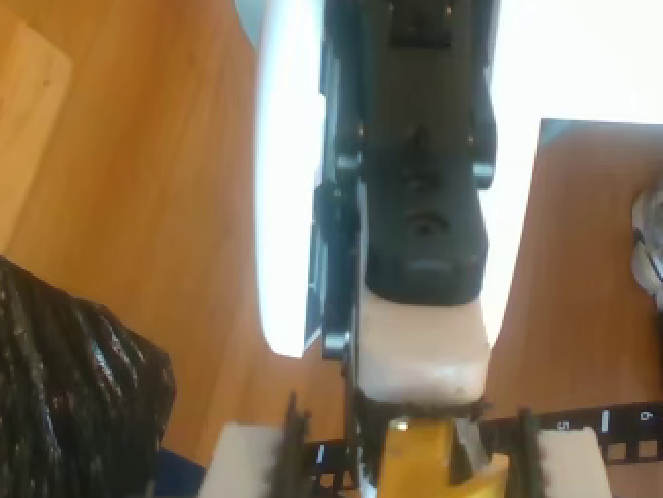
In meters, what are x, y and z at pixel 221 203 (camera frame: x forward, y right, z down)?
(2.037, -0.179, -0.075)

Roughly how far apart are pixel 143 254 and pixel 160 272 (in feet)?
0.134

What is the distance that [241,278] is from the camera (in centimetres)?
204.8

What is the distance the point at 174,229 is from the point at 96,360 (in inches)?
52.07

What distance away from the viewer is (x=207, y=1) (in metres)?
2.087

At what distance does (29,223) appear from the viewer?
5.775ft

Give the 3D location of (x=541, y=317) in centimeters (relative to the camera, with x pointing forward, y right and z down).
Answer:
(261.2, 44.4, 14.5)

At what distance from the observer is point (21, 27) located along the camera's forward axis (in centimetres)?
76.0

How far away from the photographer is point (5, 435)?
0.592m

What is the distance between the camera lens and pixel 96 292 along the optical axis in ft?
5.997

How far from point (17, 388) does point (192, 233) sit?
4.551 ft

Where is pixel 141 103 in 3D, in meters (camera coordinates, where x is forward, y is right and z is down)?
(1.939, -0.293, -0.226)

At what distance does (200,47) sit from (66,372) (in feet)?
4.880

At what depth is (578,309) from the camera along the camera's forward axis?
2.740m

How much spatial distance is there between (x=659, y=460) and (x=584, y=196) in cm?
233.0

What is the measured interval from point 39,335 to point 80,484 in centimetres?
7.5

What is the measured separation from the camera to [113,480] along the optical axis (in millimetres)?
640

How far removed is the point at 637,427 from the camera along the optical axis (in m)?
0.581
